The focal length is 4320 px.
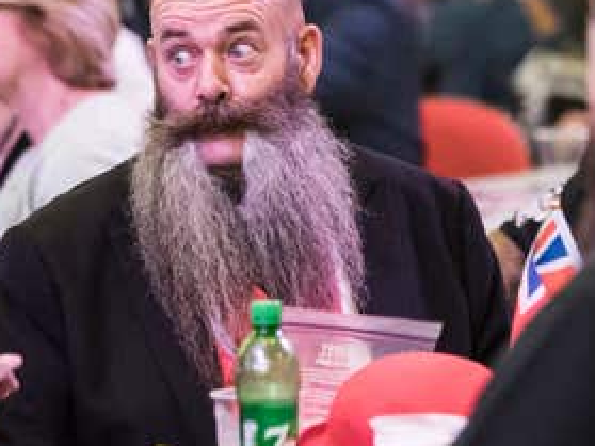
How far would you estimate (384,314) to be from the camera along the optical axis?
734 centimetres

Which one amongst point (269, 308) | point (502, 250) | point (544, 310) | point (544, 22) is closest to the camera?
point (544, 310)

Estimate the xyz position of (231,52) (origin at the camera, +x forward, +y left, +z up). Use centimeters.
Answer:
(768, 12, 30)

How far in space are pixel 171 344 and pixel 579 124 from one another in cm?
743

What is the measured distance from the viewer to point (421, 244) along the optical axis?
294 inches

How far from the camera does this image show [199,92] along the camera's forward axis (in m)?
7.55

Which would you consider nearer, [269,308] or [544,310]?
[544,310]

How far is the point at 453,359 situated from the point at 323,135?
1621mm

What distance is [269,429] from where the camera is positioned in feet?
19.0

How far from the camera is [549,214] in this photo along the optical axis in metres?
7.81

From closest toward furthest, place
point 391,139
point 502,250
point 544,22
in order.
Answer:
1. point 502,250
2. point 391,139
3. point 544,22

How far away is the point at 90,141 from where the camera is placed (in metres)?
9.10

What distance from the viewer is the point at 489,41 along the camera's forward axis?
53.6 feet

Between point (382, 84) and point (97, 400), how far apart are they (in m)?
4.91

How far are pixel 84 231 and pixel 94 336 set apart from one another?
25cm

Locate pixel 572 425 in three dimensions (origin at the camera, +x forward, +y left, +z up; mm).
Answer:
(4439, -283, -208)

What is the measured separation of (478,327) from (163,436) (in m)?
0.78

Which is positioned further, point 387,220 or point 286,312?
point 387,220

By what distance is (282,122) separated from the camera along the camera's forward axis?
7533 mm

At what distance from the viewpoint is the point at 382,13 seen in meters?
12.1

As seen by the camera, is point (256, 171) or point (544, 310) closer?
point (544, 310)

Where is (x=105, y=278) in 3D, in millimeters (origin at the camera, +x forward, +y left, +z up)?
(7174, 319, -92)

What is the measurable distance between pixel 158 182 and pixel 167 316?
30cm
